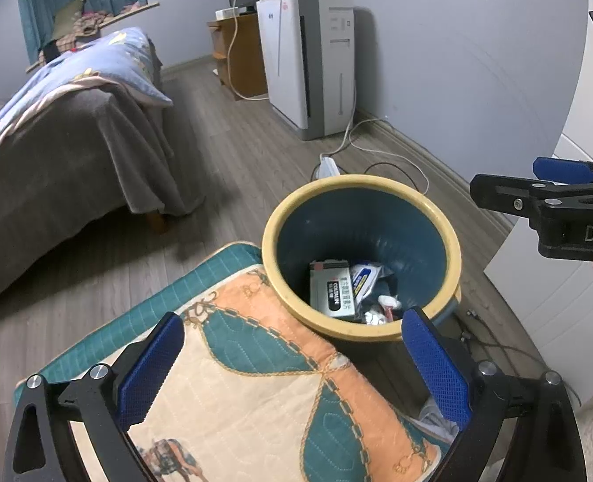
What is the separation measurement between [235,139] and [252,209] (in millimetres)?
464

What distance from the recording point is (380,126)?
93.5 cm

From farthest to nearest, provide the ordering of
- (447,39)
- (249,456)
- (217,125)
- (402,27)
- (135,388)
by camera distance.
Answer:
(217,125), (402,27), (447,39), (249,456), (135,388)

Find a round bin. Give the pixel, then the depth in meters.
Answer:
(448, 232), 0.329 meters

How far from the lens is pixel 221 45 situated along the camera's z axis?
118.4 centimetres

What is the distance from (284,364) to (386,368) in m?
0.298

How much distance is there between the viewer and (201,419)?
233mm

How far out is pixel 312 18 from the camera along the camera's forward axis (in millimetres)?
645

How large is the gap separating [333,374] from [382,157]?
32.22 inches

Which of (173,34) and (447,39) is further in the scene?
(173,34)

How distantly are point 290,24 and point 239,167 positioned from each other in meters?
0.531

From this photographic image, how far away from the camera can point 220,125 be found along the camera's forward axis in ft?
3.832

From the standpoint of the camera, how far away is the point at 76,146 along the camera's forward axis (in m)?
0.452

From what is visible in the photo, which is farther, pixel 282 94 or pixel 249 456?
pixel 282 94

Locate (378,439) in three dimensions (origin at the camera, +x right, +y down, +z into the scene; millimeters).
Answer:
(80, 194, 203)

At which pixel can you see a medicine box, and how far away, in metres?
[332, 292], 0.443 metres

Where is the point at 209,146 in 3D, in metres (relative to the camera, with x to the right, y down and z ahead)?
(-0.362, -0.394, 1.041)

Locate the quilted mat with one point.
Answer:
(250,409)

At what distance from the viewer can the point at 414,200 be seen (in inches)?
14.88

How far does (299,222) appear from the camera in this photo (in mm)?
408
